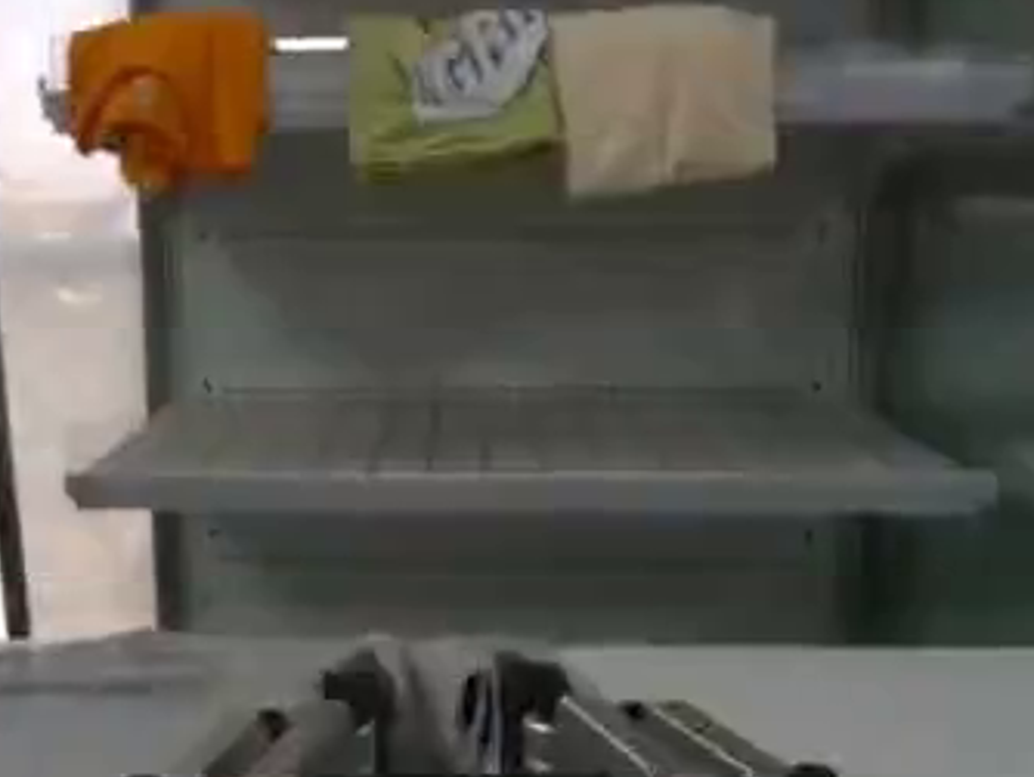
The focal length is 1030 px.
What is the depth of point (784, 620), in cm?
135.2
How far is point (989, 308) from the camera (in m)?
1.02
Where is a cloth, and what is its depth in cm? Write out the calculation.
Location: (664, 66)
Edges: (563, 106), (773, 89)
Apparent size = √((773 − 563)² + (106 − 89)²) = 211 px
True size ≈ 18.5 cm
Distance from the camera = focal length × true size ÷ apparent size = 1030 × 18.5 ÷ 211 = 90.3 cm
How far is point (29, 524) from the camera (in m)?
0.99
